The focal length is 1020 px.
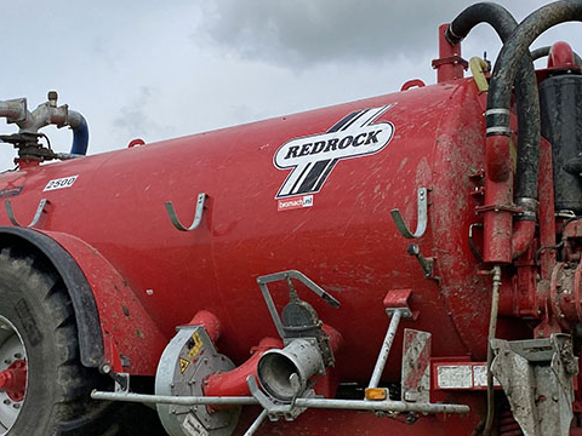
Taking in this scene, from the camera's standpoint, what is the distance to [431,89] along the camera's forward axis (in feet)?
17.9

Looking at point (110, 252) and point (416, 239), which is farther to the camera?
point (110, 252)

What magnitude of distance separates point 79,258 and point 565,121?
9.79 ft

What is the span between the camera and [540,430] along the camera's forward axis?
175 inches

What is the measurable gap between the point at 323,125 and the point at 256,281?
958 mm

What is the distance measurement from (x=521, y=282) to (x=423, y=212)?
576 mm

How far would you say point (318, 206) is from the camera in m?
5.38

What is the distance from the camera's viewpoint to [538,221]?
4.99 meters

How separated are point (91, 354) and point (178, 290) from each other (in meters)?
0.66

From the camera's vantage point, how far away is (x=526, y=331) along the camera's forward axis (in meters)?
5.09

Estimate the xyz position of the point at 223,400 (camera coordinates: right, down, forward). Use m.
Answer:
(-0.35, 0.96, 5.36)

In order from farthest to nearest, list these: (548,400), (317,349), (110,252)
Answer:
1. (110,252)
2. (317,349)
3. (548,400)

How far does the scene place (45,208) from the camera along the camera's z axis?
275 inches

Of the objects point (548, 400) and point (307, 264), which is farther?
point (307, 264)

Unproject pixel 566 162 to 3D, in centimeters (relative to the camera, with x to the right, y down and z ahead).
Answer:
(137, -28, 507)

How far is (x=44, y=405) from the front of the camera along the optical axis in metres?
5.82

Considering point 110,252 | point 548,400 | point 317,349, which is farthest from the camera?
point 110,252

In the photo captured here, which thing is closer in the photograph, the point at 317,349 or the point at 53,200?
the point at 317,349

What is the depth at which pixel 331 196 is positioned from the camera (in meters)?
5.34

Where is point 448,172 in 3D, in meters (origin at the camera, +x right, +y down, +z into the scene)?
(0.76, -0.22, 4.94)

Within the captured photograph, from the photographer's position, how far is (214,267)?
19.1 ft

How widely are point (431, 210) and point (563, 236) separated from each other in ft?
2.17

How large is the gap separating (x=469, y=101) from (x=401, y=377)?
143 cm
